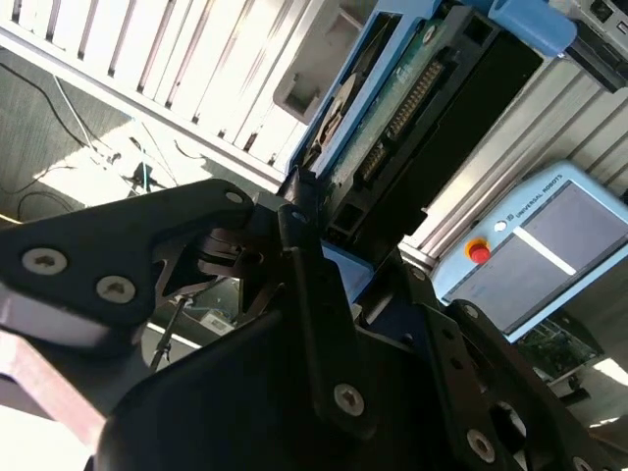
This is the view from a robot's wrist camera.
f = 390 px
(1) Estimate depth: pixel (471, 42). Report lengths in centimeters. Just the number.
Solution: 10.0
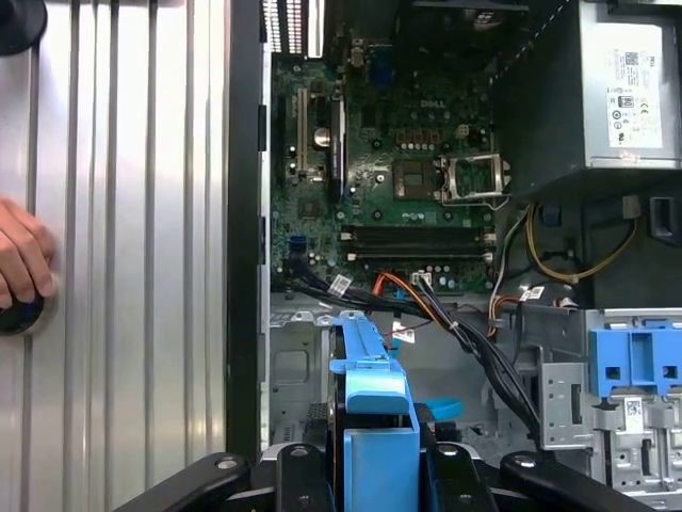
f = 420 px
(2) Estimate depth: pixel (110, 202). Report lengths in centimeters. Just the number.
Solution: 43.9
